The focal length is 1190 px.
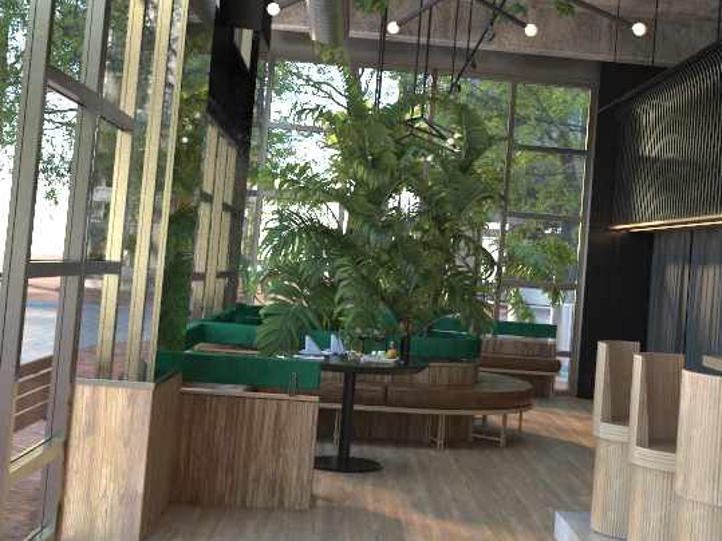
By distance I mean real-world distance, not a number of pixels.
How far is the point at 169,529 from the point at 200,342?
3499 mm

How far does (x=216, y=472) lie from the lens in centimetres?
695

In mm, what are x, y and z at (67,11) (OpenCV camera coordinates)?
(-1300, -1156, 5382)

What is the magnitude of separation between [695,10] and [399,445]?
6183 mm

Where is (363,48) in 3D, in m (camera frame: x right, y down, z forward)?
(0.03, -2.63, 14.05)

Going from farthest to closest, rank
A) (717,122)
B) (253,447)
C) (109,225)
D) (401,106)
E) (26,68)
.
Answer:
(401,106), (717,122), (253,447), (109,225), (26,68)

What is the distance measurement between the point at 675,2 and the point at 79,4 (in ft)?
27.4

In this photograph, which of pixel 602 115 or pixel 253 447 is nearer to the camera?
pixel 253 447

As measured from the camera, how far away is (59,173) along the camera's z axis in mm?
5526

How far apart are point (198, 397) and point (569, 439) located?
14.9 ft

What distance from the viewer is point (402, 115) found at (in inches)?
425

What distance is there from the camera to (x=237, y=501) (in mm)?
6950

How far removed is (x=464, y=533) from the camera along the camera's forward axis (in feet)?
21.6

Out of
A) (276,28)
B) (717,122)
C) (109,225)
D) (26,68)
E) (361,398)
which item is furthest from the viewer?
(276,28)

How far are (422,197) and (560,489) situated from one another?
3.36 m

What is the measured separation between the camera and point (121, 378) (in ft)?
19.5

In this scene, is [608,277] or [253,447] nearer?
[253,447]

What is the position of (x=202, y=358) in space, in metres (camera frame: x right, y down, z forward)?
(-0.89, 0.50, 6.97)

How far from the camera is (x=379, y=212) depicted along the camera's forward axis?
1094cm

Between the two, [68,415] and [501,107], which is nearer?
[68,415]

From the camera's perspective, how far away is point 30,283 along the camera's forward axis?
17.1 feet

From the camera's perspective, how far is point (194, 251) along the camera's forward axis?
9915 millimetres

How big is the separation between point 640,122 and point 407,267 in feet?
14.1
